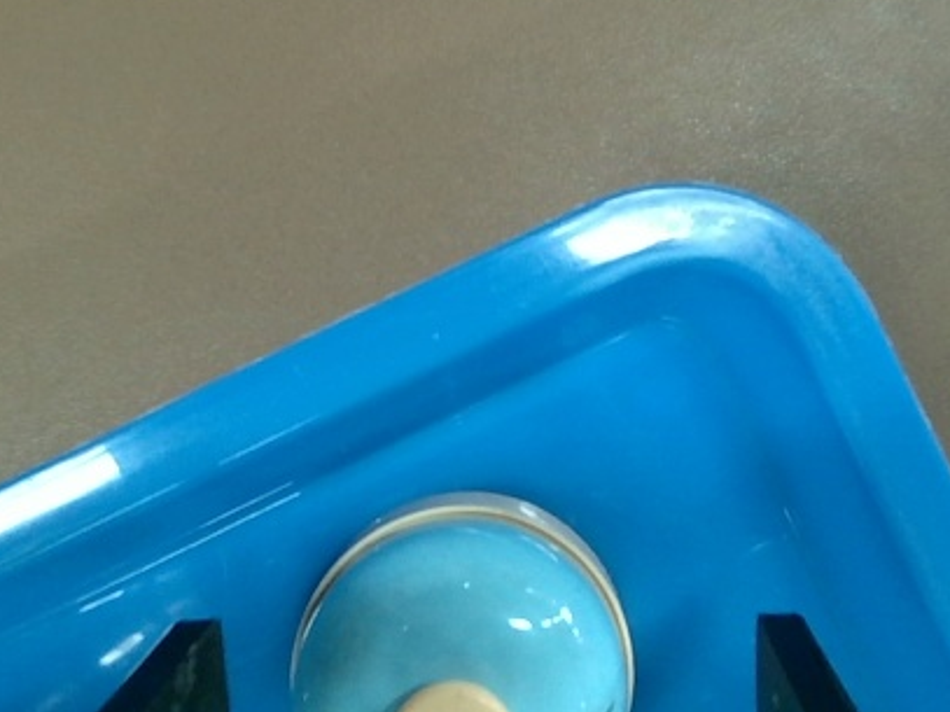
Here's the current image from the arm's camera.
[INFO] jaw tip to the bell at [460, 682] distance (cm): 2.4
